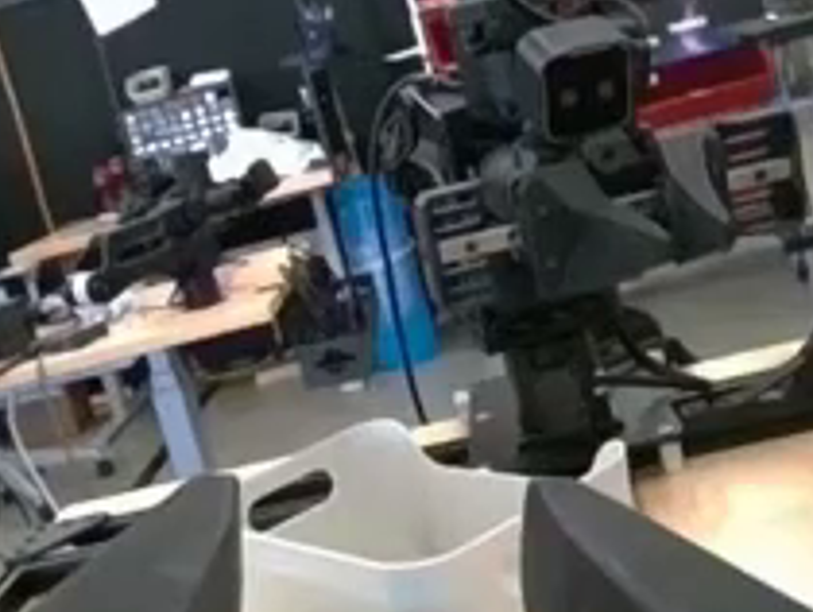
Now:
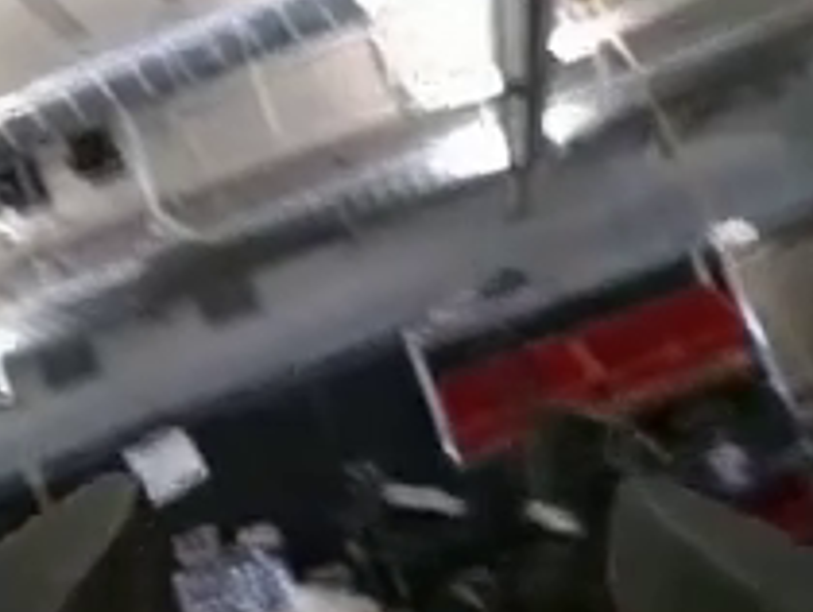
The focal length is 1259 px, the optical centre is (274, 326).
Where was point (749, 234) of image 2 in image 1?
out of view
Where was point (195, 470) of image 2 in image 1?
[148, 6]
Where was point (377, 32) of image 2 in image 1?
out of view
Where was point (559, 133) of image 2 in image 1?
out of view
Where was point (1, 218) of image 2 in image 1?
out of view
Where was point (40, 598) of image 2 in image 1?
on the gripper
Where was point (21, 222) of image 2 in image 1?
out of view
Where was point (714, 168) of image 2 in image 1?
out of view
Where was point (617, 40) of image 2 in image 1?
out of view
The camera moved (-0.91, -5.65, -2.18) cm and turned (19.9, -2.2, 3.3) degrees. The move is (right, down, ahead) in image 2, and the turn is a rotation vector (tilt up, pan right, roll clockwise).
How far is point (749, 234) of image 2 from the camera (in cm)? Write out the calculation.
In image 1: out of view, so can't triangulate
Depth ≈ 465.1 cm
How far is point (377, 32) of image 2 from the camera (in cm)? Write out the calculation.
In image 1: out of view, so can't triangulate
Depth ≈ 438.5 cm
